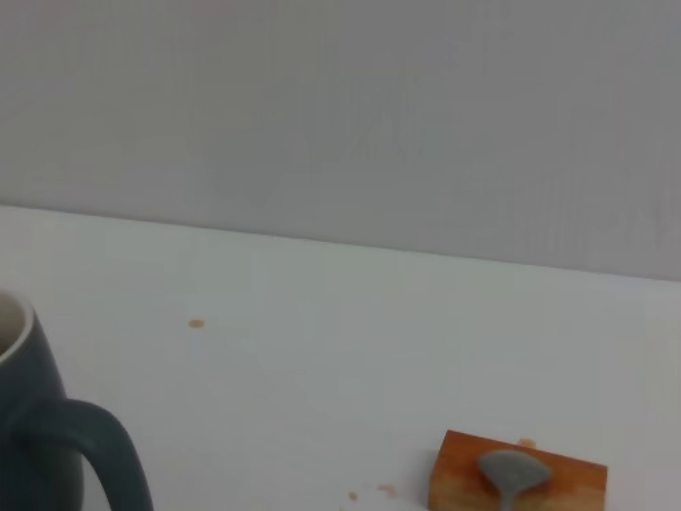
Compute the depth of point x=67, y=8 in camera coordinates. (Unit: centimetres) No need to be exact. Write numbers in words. Forty-nine centimetres.
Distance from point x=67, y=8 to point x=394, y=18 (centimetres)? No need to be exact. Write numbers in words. Twenty centimetres.
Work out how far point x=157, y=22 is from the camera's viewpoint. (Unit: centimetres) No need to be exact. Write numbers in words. Forty-eight centimetres.
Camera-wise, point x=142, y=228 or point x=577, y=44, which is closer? Point x=577, y=44.
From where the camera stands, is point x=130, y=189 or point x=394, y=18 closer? Point x=394, y=18.
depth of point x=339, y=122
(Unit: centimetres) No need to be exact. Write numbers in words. Forty-eight centimetres.
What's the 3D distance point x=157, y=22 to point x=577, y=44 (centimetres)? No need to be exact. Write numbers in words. Twenty-three centimetres.
